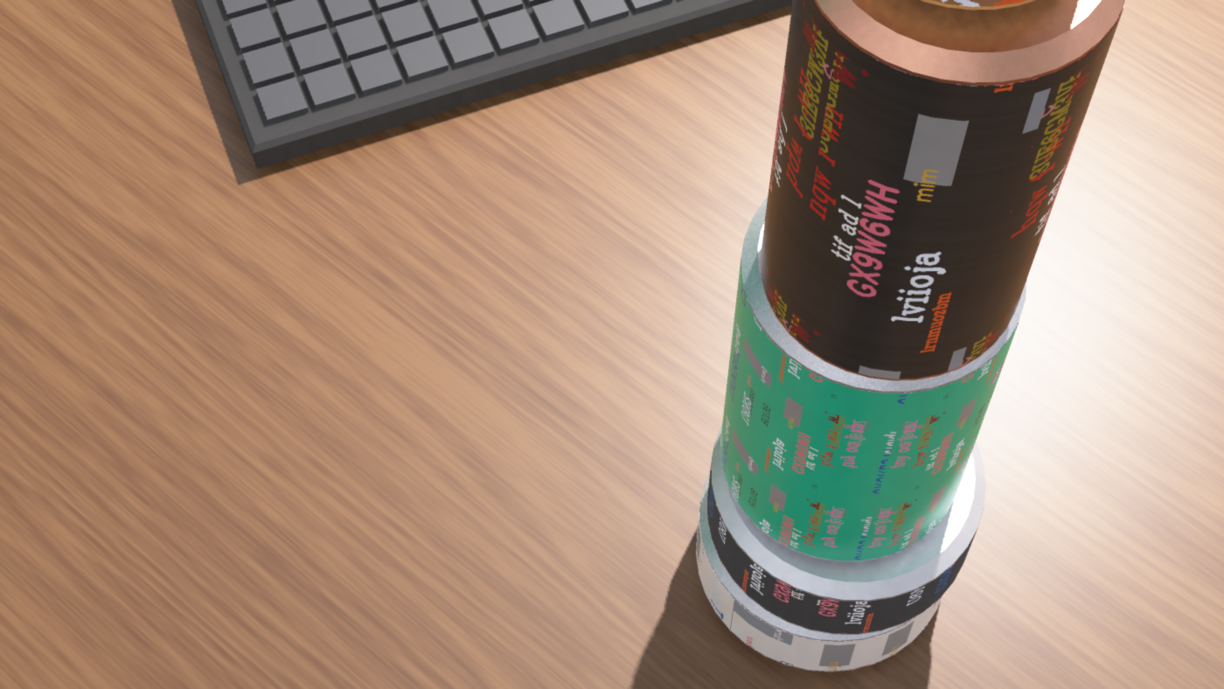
how much further back is the spot at column 730, row 74 compared to the spot at column 726, row 660
(1) 6.7 centimetres (2) 12.9 centimetres
(2)

Relative to the spot at column 959, row 53, how far back does the spot at column 385, row 57 sit?
(1) 154.6 centimetres (2) 95.7 centimetres (3) 36.7 centimetres (4) 59.3 centimetres
(3)

Compare the spot at column 274, row 51 with the spot at column 480, row 623: which one is closer to the camera?
(1) the spot at column 274, row 51 (2) the spot at column 480, row 623
(2)

